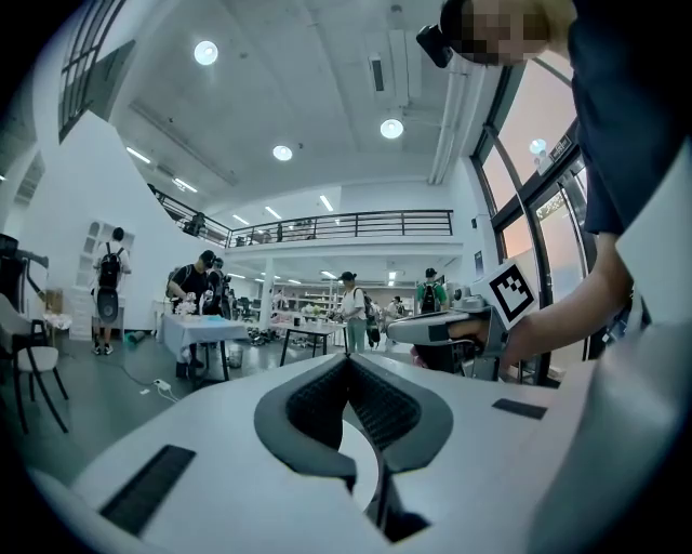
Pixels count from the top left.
Measured from the camera, the closer of the point at (443, 235) and the point at (480, 181) is the point at (480, 181).
Along the camera's viewing axis, the point at (278, 351) is 3.4 m out.
The straight-line distance between the point at (435, 219) and the point at (410, 236) is 1.2 m.
